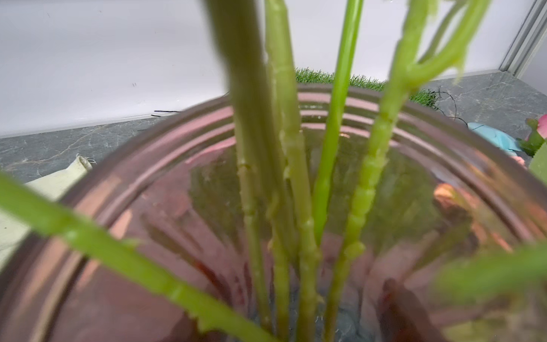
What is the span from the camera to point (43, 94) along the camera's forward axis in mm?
419

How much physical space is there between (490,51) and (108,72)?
77.4 cm

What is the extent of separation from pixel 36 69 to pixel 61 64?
3.2 cm

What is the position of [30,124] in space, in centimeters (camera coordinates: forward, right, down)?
(44.3, -39.0, -7.2)

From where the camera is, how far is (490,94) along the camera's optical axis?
1.459 ft

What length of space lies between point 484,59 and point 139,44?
2.351 feet

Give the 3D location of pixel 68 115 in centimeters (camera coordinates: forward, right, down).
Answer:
(44.7, -33.6, -8.8)

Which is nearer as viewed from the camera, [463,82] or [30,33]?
[30,33]

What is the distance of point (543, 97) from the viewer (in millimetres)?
428

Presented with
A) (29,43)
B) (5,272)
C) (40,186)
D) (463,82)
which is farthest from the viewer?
(463,82)

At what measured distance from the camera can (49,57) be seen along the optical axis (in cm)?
39.0

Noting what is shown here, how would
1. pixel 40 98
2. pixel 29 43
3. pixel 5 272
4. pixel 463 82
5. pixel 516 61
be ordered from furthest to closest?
pixel 516 61
pixel 463 82
pixel 40 98
pixel 29 43
pixel 5 272

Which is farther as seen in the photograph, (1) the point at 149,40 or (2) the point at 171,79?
(2) the point at 171,79

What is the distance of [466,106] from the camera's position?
42.1cm

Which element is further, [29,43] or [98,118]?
[98,118]

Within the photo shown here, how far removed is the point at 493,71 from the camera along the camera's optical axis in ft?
1.70

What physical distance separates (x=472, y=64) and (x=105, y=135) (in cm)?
75.6

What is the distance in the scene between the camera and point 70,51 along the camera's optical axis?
390mm

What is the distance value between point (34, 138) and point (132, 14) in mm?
236

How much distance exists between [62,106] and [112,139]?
112mm

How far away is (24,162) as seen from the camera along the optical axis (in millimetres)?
387

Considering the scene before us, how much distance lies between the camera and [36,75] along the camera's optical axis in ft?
1.31

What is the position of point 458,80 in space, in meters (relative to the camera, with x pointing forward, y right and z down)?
(0.466, 0.374, -0.170)
